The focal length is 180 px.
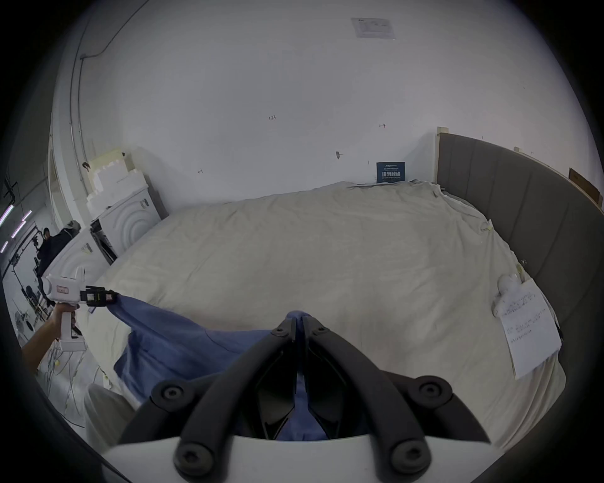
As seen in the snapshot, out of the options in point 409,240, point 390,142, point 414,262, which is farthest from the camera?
point 390,142

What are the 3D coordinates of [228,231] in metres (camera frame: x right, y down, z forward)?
(-0.329, -0.048, 0.751)

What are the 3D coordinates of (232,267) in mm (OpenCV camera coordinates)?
(-224, 80, 536)

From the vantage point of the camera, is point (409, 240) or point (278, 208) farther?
point (278, 208)

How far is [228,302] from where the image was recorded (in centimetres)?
42.1

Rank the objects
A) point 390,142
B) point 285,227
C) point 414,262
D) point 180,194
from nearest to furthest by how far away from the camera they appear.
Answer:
point 414,262
point 285,227
point 390,142
point 180,194

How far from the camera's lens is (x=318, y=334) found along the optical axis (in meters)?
0.080

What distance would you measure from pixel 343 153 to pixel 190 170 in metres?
1.126

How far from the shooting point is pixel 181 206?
1.352 meters

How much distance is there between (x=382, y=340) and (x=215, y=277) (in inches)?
19.03

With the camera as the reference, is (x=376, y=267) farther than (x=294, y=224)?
No

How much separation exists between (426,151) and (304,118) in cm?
74.4

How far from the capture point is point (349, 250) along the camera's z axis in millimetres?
497

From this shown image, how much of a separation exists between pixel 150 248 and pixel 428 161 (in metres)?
1.736

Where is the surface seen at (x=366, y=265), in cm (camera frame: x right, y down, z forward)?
(16.3, 6.1, 43.7)

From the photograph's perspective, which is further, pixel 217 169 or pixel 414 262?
pixel 217 169

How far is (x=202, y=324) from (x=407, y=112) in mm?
1296

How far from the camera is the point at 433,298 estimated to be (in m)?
0.308

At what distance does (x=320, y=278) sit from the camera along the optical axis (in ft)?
1.427

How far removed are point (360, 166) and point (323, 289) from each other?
0.839 metres

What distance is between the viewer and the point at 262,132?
0.929 metres

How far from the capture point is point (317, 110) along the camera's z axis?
32.11 inches

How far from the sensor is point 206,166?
110.5 centimetres
